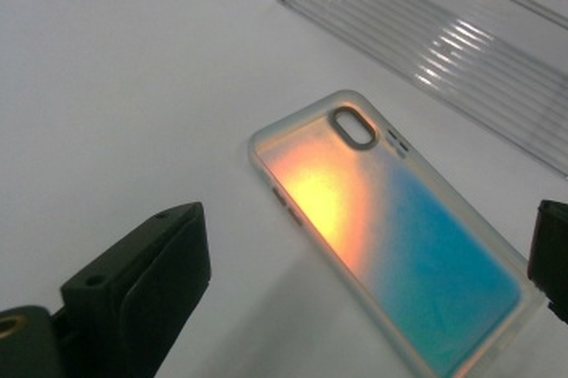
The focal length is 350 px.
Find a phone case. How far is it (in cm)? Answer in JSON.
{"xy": [429, 267], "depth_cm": 16.4}
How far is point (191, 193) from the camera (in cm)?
16.8
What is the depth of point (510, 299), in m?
0.162
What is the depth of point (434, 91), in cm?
22.6
